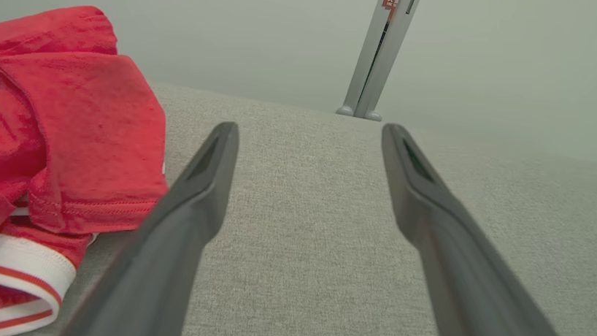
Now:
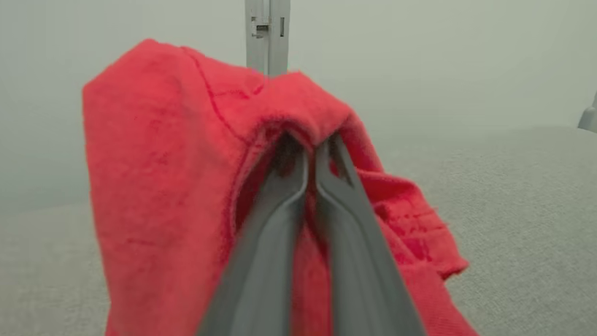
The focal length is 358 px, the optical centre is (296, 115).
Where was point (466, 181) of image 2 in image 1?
[550, 181]
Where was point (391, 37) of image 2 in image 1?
[505, 46]
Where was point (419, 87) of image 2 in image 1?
[515, 101]
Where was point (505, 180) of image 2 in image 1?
[586, 192]
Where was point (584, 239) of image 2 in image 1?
out of view
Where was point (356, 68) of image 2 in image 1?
[462, 65]
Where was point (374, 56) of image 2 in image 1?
[482, 59]
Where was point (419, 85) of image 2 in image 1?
[516, 99]
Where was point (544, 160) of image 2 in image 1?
out of view
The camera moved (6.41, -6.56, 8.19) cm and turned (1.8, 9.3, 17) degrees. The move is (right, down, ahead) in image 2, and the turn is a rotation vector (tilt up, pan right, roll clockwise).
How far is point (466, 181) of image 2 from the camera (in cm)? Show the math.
Same point in image 1: (550, 181)
Lens distortion: small
With the camera's turn undone = (550, 181) rotated by (-1.8, -9.3, -17) degrees = (481, 124)
Disparity in y = 124 - 181 = -57 px
Pixels from centre = 124 - 115 = 9 px
Depth = (focal length * move down - pixels from centre * move ahead) / disparity = (358 * (-6.56) - 9 * 8.19) / (-57) = (-2348.48 - 73.71) / (-57) = -2422.19 / (-57) = 42.5 cm
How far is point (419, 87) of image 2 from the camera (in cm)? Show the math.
Same point in image 1: (515, 101)
Lens distortion: small
With the camera's turn undone = (515, 101) rotated by (-1.8, -9.3, -17) degrees = (431, 63)
Disparity in y = 63 - 87 = -24 px
Pixels from centre = 63 - 115 = -52 px
Depth = (focal length * move down - pixels from centre * move ahead) / disparity = (358 * (-6.56) - (-52) * 8.19) / (-24) = (-2348.48 - (-425.88)) / (-24) = -1922.6 / (-24) = 80.1 cm
